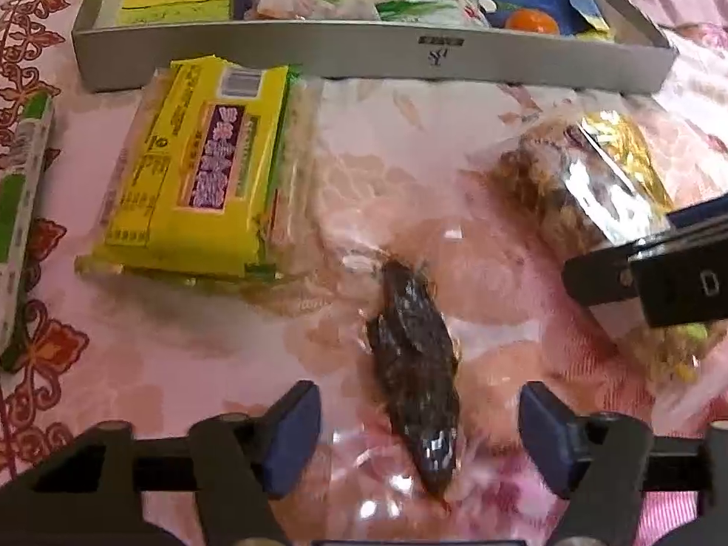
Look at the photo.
1. Ranking the objects by how close they appear to the image's bottom edge, closest first, does the dark snack rank above the yellow pack?
Yes
2. Of the two ends of the x-interval covering the nut bar and the dark snack, which, left or right, is set by the nut bar?
Right
3. Reading the picture like a line of English text, which of the dark snack or the nut bar would you reach last?
The nut bar
4. Rotate the picture 90 degrees anticlockwise: which edge, bottom or top, is the yellow pack now closer to?
Bottom
5. If someone blew on the yellow pack from the side facing away from the middle of the photo, which way would it drift in the image, right or left?
Right
